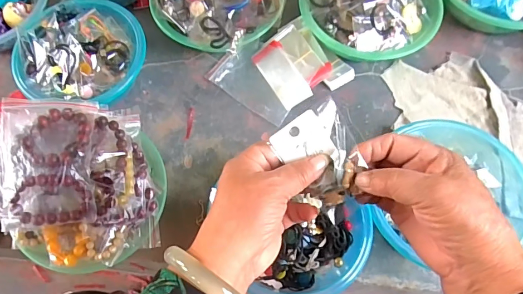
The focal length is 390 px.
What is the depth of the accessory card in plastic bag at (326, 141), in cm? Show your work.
Edge pixels: (289, 122), (341, 201)
Real size: about 7.4 cm
Size in pixels = sqrt((341 - 289)^2 + (201 - 122)^2) = 95 px
Depth = focal length * real size / size in pixels = 390 * 7.4 / 95 = 30.4 cm
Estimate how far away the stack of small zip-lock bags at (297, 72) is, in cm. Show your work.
Edge pixels: (267, 41), (312, 95)
Real size: about 12.6 cm
Size in pixels = sqrt((312 - 267)^2 + (95 - 41)^2) = 70 px
Depth = focal length * real size / size in pixels = 390 * 12.6 / 70 = 70.2 cm
